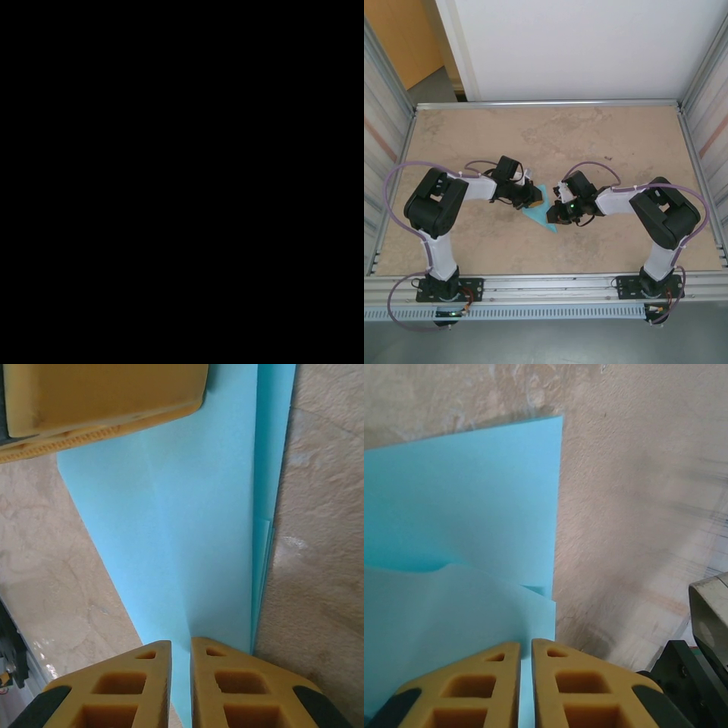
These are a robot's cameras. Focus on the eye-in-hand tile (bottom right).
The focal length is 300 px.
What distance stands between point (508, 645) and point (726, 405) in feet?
0.793

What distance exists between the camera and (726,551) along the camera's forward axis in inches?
24.22

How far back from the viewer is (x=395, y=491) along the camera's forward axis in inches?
1.86

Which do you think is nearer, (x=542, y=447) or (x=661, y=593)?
(x=542, y=447)

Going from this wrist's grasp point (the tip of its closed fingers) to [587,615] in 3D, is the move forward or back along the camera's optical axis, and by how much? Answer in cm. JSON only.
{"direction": "forward", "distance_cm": 5.1}

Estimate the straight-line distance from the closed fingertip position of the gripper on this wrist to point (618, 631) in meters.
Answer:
0.129

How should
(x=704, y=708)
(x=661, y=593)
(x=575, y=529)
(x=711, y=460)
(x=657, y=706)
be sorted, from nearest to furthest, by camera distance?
(x=657, y=706) < (x=575, y=529) < (x=704, y=708) < (x=711, y=460) < (x=661, y=593)

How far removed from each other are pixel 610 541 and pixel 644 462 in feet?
0.126

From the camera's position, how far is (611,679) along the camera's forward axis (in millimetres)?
67

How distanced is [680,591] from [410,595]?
398 millimetres

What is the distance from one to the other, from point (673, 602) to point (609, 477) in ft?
1.055

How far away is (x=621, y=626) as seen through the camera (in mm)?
209

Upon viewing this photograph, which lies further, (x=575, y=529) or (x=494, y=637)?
(x=575, y=529)

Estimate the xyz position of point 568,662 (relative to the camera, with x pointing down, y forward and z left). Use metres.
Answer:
(0.029, 0.075, -0.005)

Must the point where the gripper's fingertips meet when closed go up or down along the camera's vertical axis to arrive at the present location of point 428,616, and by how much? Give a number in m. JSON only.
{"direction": "up", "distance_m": 0.018}

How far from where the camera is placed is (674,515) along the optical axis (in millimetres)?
219

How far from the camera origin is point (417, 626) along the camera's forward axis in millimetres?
60

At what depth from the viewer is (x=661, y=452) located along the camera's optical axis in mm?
148

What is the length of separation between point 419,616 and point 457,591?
0.010 m

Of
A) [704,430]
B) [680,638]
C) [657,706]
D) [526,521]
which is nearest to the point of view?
[657,706]

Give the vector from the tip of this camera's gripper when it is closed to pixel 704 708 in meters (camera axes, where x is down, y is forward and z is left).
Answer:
(0.039, 0.044, -0.078)

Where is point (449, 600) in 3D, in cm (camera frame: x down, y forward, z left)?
(1.2, 6.6, 2.2)

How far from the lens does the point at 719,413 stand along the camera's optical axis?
0.727 feet

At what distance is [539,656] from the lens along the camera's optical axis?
0.257 feet

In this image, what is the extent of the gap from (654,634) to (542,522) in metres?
0.321

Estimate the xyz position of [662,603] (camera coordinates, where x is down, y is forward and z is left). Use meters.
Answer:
(0.059, 0.316, -0.120)

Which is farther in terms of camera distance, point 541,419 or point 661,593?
point 661,593
